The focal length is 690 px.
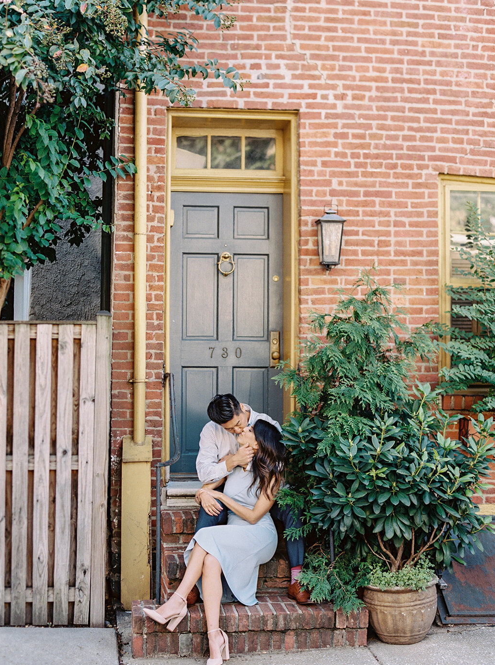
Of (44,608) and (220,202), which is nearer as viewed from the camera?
(44,608)

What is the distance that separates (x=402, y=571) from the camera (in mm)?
4440

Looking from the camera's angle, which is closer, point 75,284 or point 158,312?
point 158,312

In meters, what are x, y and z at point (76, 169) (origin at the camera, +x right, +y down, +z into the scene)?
(-1.38, -1.33, 5.59)

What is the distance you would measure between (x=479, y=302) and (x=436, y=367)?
68 centimetres

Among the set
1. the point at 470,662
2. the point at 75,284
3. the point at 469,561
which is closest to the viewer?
the point at 470,662

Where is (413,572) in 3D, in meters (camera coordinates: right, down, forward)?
(1.07, 1.54, 4.43)

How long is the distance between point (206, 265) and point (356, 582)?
2.78m

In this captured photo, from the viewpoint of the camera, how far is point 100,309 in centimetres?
650

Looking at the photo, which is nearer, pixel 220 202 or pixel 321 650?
pixel 321 650

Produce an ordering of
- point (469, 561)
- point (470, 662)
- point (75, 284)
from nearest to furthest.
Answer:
point (470, 662) → point (469, 561) → point (75, 284)

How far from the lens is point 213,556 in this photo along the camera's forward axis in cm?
425

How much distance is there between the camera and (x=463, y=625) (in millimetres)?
4786

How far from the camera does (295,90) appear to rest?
5613 millimetres

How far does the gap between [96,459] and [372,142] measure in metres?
3.34

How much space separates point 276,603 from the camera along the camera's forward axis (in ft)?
14.8

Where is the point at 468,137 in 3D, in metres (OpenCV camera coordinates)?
(1.85, -1.63, 5.82)

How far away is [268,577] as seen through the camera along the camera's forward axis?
15.7ft

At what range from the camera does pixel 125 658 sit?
4.19 m

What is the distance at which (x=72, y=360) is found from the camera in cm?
469

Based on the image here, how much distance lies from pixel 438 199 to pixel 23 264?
3.38 meters

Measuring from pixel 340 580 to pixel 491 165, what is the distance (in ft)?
11.9

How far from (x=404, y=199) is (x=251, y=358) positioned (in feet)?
5.99
